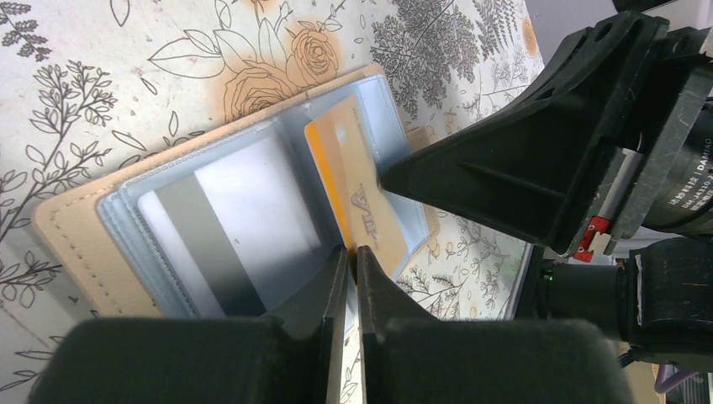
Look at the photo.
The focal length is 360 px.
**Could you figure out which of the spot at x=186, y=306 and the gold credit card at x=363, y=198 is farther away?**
The gold credit card at x=363, y=198.

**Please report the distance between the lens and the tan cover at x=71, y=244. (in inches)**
About 3.6 in.

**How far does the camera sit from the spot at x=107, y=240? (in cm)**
About 9.5 cm.

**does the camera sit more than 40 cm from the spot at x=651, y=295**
No.

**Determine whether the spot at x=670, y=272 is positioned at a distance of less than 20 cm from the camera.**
No.

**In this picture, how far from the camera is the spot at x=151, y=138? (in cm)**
About 11.2 cm.

